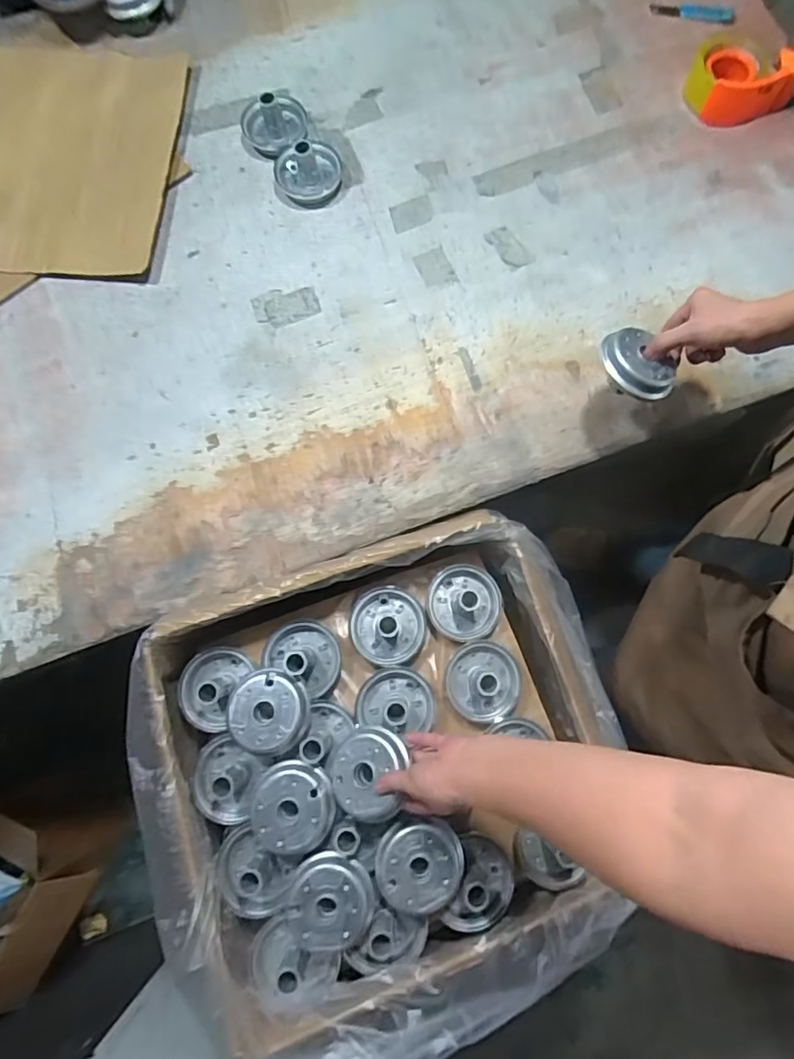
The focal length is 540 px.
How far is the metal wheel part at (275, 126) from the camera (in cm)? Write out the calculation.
Opposite edges: (245, 143), (301, 104)
True size: about 10.1 cm
Apparent size = sqrt((301 - 245)^2 + (143 - 104)^2) = 68 px
Distance from the camera = focal length * true size / apparent size = 540 * 10.1 / 68 = 80.2 cm
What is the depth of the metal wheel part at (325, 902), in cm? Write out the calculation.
Opposite edges: (330, 852), (330, 952)
True size: about 10.5 cm
Apparent size = 952 - 852 = 100 px
Distance from the camera = focal length * true size / apparent size = 540 * 10.5 / 100 = 56.7 cm
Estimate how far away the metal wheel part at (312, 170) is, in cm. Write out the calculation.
Opposite edges: (273, 174), (343, 174)
True size: about 9.7 cm
Apparent size = 343 - 273 = 70 px
Distance from the camera = focal length * true size / apparent size = 540 * 9.7 / 70 = 74.8 cm
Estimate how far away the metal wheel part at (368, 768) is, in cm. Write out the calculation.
Opposite edges: (368, 727), (368, 824)
True size: about 10.6 cm
Apparent size = 824 - 727 = 97 px
Distance from the camera = focal length * true size / apparent size = 540 * 10.6 / 97 = 59.0 cm
